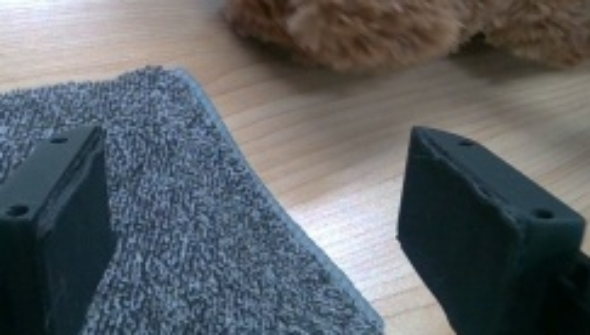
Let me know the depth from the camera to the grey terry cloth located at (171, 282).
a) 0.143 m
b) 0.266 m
a

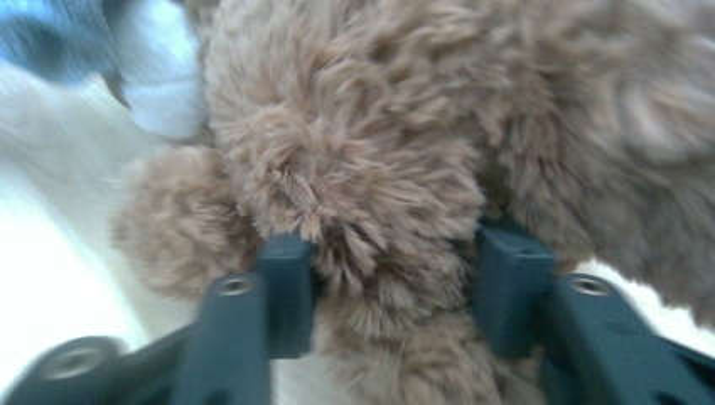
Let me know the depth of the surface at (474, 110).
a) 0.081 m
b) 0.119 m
a

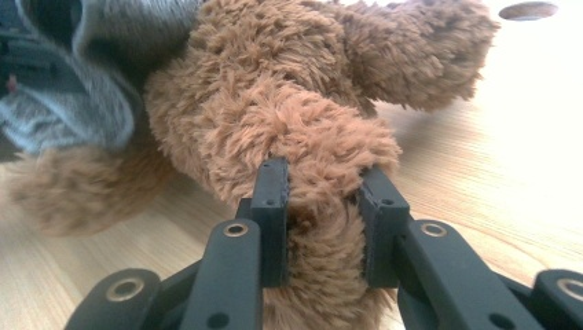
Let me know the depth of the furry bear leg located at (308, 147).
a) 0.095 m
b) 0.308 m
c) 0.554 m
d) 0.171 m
a

